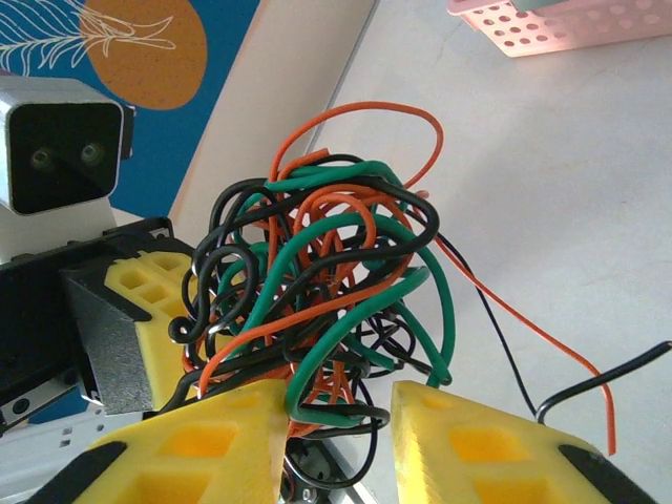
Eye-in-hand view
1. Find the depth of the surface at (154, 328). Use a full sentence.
From where the picture was taken, the surface at (154, 328) is about 136 mm away.
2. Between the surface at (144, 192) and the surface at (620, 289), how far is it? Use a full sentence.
Measured in 3D, the distance from the surface at (620, 289) to the surface at (144, 192) is 581 mm.
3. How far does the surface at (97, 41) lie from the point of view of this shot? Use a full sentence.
From where the picture was taken, the surface at (97, 41) is about 520 mm away.
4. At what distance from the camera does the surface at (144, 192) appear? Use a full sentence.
The surface at (144, 192) has a depth from the camera of 598 mm.
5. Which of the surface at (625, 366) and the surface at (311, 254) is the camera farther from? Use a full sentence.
Given the surface at (625, 366) and the surface at (311, 254), the farther one from the lens is the surface at (625, 366).
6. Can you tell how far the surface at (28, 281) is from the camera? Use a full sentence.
The range from the camera to the surface at (28, 281) is 148 mm.
